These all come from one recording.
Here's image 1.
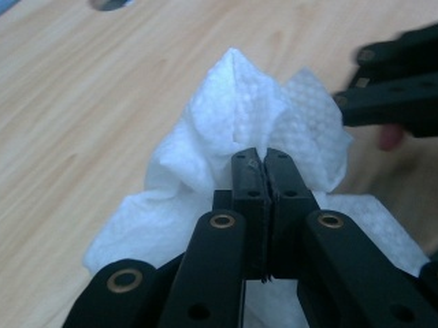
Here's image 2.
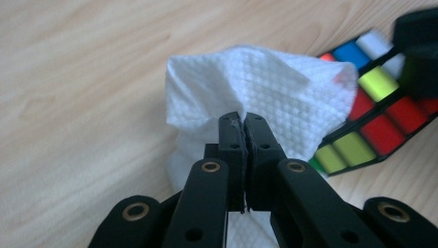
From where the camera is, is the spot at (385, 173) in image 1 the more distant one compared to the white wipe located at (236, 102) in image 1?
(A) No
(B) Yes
B
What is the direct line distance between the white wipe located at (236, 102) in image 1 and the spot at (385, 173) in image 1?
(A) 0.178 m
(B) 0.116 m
B
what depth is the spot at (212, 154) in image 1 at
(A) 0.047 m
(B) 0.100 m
B
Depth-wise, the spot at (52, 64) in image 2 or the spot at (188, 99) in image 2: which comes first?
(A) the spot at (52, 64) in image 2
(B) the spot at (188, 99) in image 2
B
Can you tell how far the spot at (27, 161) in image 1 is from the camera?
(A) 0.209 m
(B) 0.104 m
A
